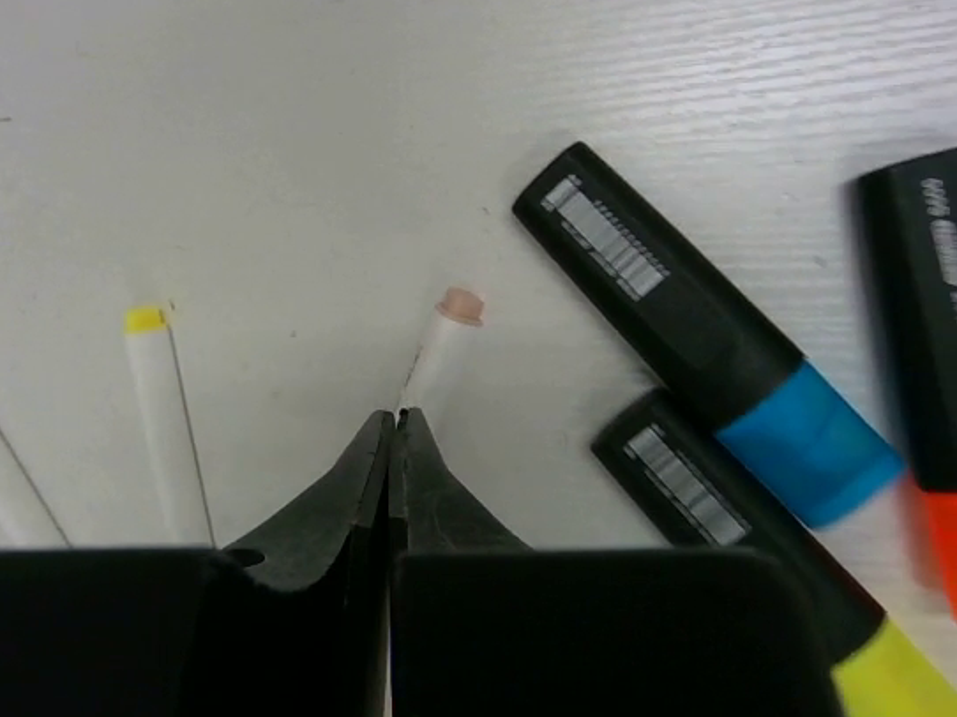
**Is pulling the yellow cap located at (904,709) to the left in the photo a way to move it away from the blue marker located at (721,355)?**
No

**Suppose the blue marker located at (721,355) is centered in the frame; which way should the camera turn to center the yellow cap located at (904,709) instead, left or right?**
Right

